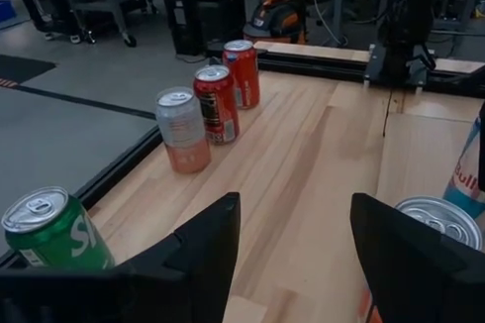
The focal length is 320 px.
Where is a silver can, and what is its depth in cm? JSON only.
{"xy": [436, 211], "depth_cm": 21.3}
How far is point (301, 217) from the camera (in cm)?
42.8
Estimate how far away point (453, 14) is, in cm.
321.6
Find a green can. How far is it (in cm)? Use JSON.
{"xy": [52, 235], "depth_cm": 28.7}
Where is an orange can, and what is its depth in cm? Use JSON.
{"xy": [240, 52], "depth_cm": 58.2}
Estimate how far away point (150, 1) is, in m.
3.76
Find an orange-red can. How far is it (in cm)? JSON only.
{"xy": [213, 85], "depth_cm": 49.4}
